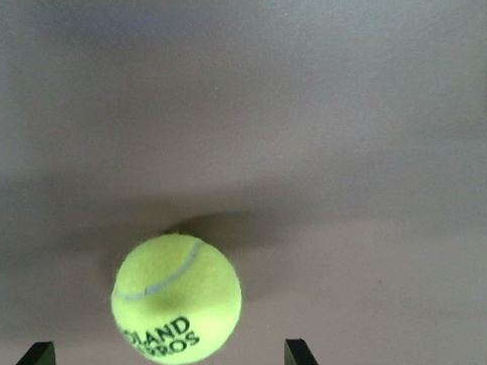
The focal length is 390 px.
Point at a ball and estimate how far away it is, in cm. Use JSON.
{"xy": [177, 302], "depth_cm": 18.0}
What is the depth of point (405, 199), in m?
0.211
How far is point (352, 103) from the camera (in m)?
0.185
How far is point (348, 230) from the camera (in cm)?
22.2
